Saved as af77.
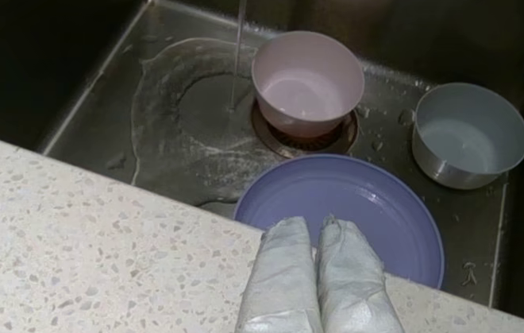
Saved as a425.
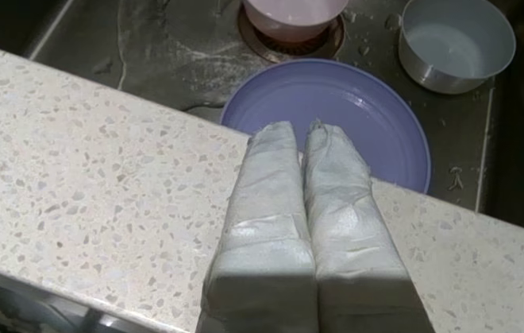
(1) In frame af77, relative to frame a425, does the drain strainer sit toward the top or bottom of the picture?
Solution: bottom
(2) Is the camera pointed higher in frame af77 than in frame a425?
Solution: yes
